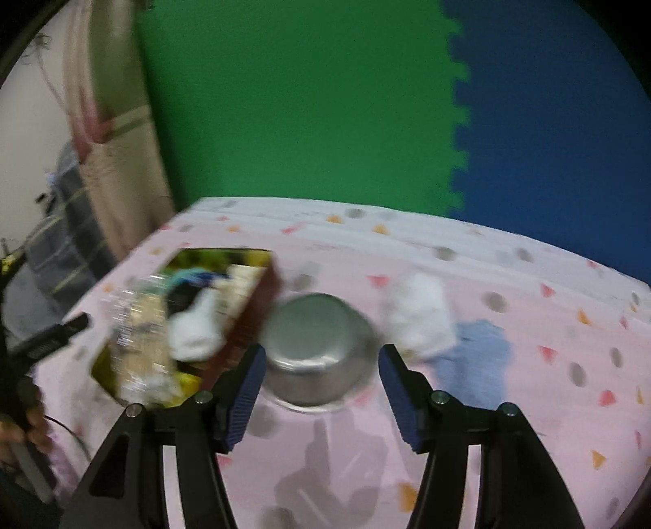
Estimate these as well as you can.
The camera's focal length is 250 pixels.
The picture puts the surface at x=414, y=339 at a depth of 19.5 cm.
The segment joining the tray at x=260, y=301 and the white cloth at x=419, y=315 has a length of 16.5 cm.
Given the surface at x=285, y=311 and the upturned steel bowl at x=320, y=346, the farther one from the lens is the surface at x=285, y=311.
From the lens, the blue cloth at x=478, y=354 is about 17.4 cm away.
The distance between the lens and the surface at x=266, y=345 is 21.1 cm.
